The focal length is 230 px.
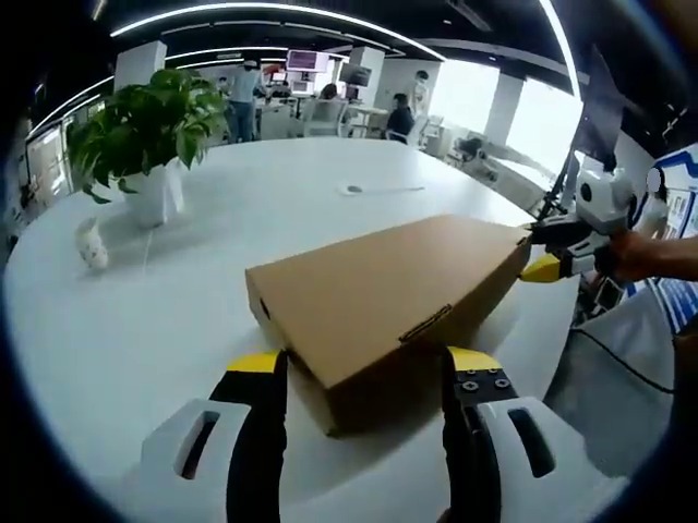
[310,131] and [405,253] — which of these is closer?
[405,253]

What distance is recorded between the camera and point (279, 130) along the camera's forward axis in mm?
2697

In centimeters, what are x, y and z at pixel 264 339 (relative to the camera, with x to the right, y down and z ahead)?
(-10.8, 9.9, 23.7)

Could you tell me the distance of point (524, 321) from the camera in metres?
0.318

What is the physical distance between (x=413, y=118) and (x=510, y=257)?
3521 millimetres

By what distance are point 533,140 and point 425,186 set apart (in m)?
4.718

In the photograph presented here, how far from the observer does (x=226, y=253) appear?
1.074 ft

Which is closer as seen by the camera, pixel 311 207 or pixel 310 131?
pixel 311 207

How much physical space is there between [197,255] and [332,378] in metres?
0.342

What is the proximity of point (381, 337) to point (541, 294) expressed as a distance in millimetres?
481

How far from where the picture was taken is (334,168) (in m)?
0.688

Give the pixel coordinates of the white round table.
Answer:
(164, 327)

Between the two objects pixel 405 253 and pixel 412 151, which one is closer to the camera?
pixel 405 253

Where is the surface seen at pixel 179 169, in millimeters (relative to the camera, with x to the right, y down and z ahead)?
(-376, -175, 352)

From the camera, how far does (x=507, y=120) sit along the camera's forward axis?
3.583 m

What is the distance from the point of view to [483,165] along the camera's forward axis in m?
3.882

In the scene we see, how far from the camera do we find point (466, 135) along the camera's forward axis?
4.253 metres

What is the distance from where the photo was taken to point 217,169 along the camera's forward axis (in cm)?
57.7
